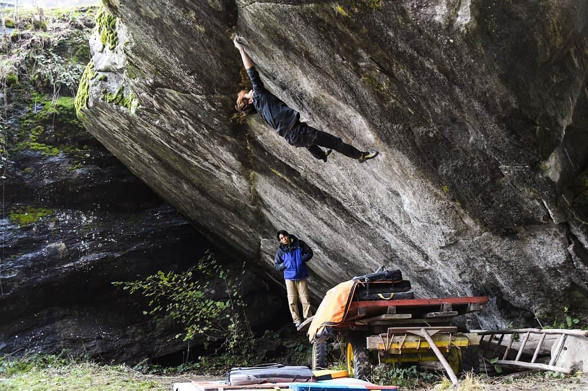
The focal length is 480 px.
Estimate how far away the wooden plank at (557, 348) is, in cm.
604.3
